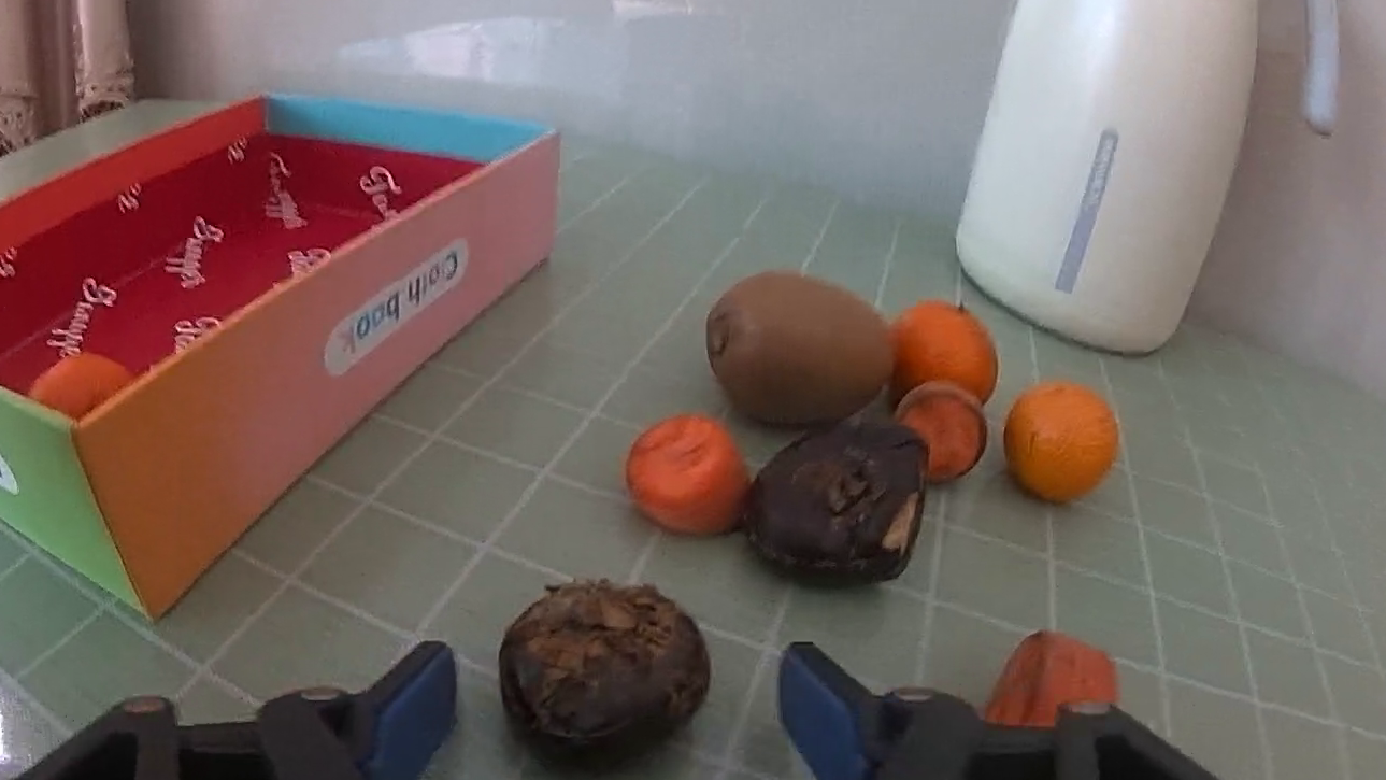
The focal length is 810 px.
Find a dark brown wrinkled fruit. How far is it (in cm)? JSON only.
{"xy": [604, 674], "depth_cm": 14.5}
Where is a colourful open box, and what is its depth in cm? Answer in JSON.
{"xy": [384, 324], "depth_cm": 23.1}
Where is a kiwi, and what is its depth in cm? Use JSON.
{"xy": [798, 362], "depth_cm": 23.4}
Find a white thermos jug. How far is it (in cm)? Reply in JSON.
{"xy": [1126, 93], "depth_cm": 26.7}
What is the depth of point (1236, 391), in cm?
32.1
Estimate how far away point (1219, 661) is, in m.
0.185
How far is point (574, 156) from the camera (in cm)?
46.8
